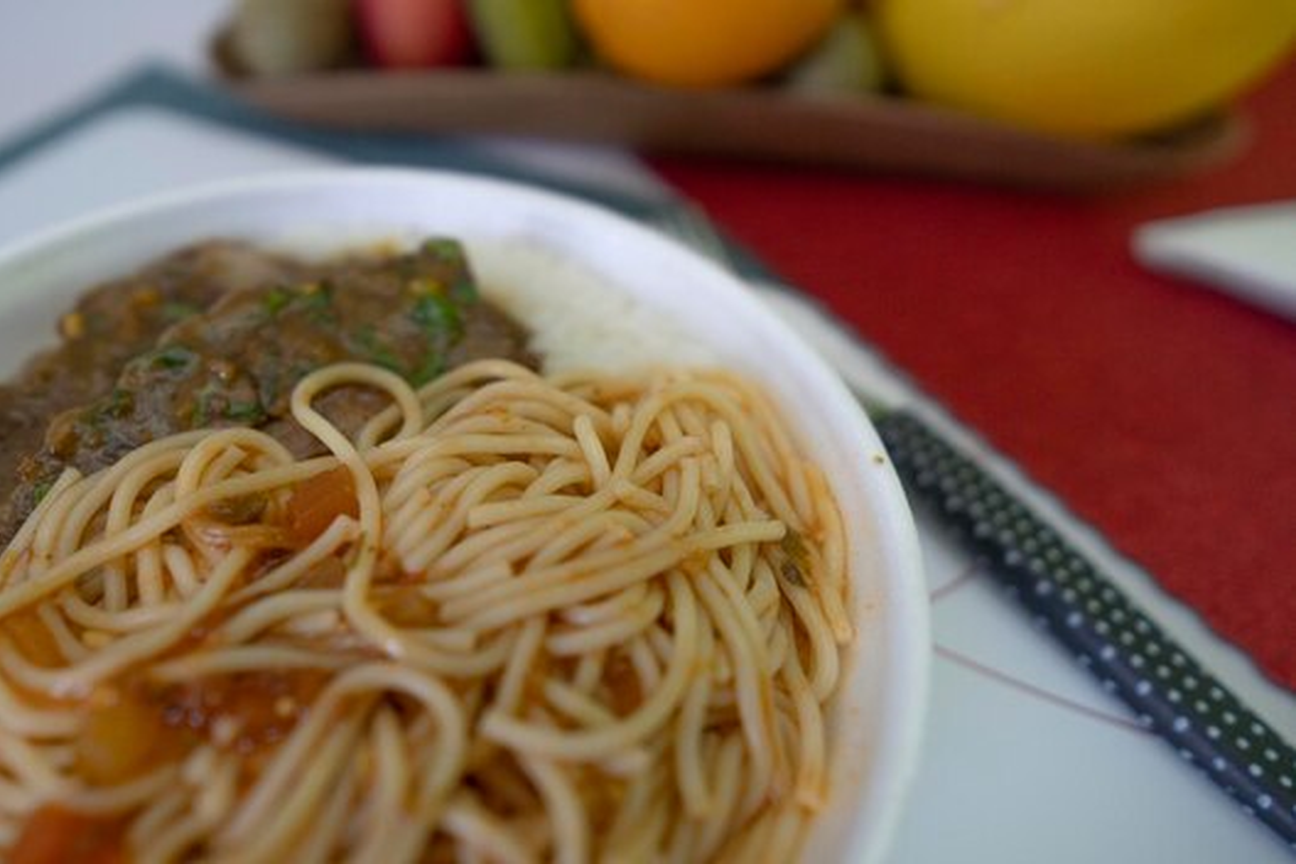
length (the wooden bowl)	34.0 cm
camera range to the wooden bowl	44.2 cm
